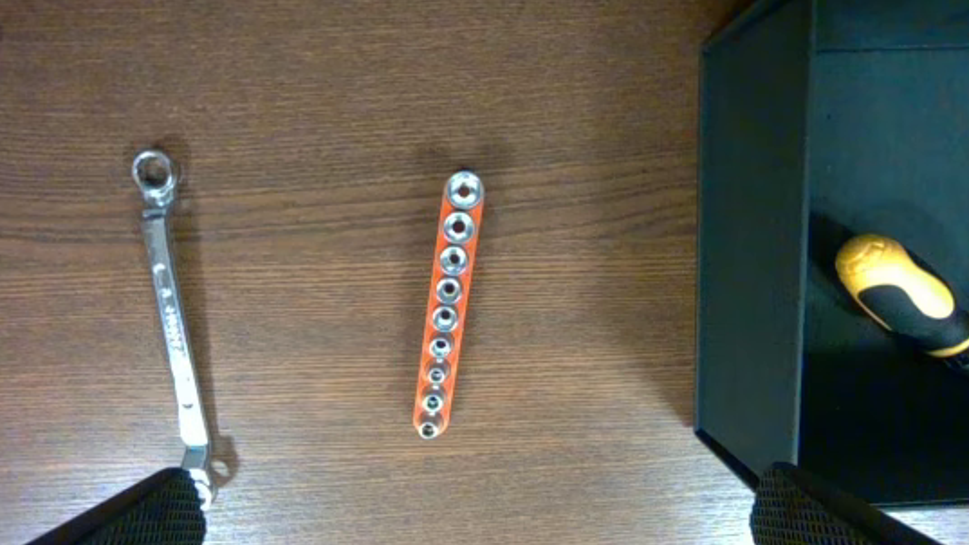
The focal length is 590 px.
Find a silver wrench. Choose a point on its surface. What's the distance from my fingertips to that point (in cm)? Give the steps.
Where the fingertips would meet: pixel (476, 497), depth ≈ 9.5 cm
Silver wrench: pixel (152, 168), depth ≈ 26.5 cm
Forward = object depth - fingertip depth = 26.5 - 9.5 = 17.0 cm
Right of the fingertips ≈ -14.9 cm
Down from the fingertips ≈ -8.9 cm
Total distance = sqrt(forward^2 + right^2 + down^2) = sqrt(17.0^2 + (-14.9)^2 + (-8.9)^2) = 24.3 cm
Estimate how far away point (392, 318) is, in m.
0.274
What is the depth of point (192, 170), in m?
0.265
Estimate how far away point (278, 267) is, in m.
0.271
